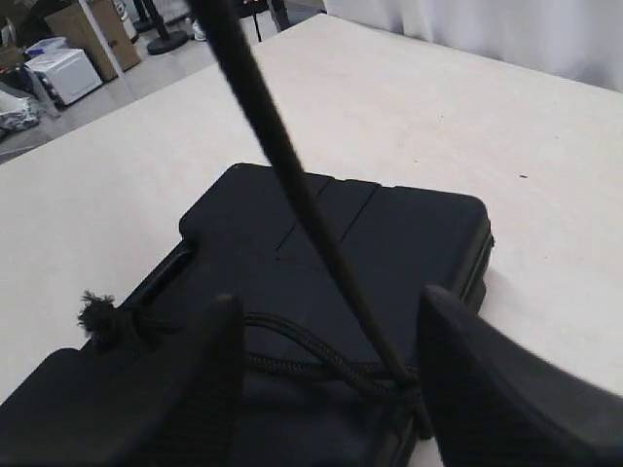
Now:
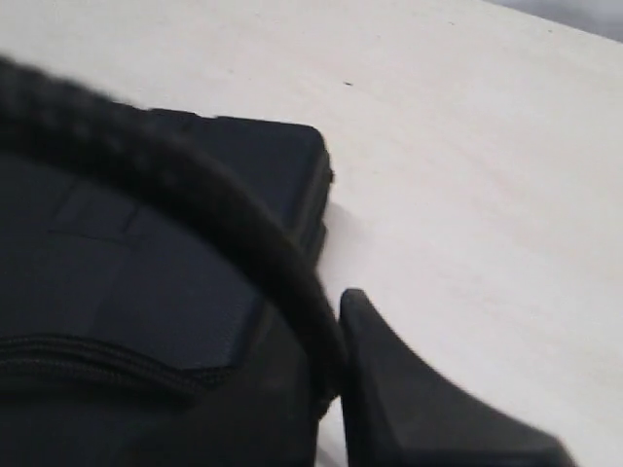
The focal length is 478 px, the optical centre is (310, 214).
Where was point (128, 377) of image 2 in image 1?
[321, 373]
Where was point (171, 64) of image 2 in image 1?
[367, 153]
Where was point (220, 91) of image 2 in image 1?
[405, 176]
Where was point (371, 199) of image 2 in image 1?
[538, 278]
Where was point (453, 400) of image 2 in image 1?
on the gripper
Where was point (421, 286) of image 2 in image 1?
[584, 363]
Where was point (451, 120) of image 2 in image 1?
out of view
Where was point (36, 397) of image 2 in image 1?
[254, 375]
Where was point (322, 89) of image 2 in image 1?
[498, 180]
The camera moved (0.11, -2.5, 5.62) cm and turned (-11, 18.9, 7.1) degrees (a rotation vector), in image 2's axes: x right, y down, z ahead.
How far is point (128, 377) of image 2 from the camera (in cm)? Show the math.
In image 1: (321, 373)
Lens distortion: small
Without the rotation = (321, 373) rotated by (11, -18.9, -7.1) degrees = (176, 287)
Parallax in y = 287 − 377 = -90 px
Pixels from centre = 287 − 214 = 73 px
Depth = (focal length × move down − pixels from centre × move ahead) ÷ parallax = (478 × (-2.5) − 73 × 5.62) ÷ (-90) = (-1195 − 410.26) ÷ (-90) = -1605.26 ÷ (-90) = 17.8 cm
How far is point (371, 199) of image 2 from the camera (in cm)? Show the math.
In image 1: (538, 278)
Lens distortion: small
Without the rotation = (538, 278) rotated by (11, -18.9, -7.1) degrees = (365, 167)
Parallax in y = 167 − 199 = -32 px
Pixels from centre = 167 − 214 = -47 px
Depth = (focal length × move down − pixels from centre × move ahead) ÷ parallax = (478 × (-2.5) − (-47) × 5.62) ÷ (-32) = (-1195 − (-264.14)) ÷ (-32) = -930.86 ÷ (-32) = 29.1 cm
